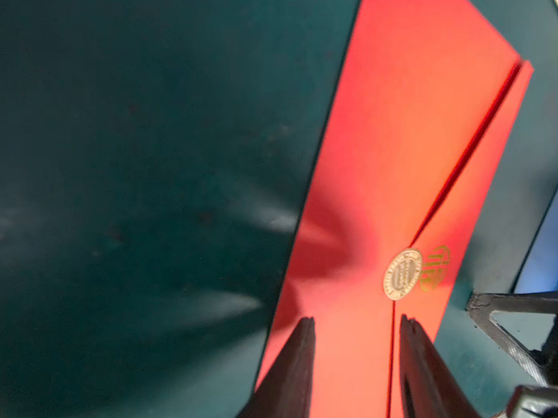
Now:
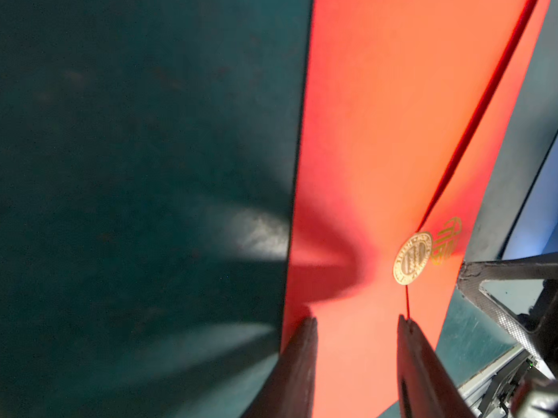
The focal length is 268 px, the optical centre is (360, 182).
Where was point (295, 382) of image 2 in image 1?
on the gripper
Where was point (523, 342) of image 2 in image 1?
[533, 375]
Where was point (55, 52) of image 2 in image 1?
[281, 120]
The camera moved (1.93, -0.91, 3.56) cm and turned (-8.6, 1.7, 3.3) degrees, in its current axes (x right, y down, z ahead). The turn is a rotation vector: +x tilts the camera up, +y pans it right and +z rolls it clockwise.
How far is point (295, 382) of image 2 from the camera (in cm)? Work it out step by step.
In image 1: it moves with the camera, so can't triangulate
Depth by eye ≈ 6.7 cm
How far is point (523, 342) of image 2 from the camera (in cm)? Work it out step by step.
In image 1: (533, 375)
Lens distortion: small, but non-square pixels can throw off triangulation
Depth by eye ≈ 17.0 cm
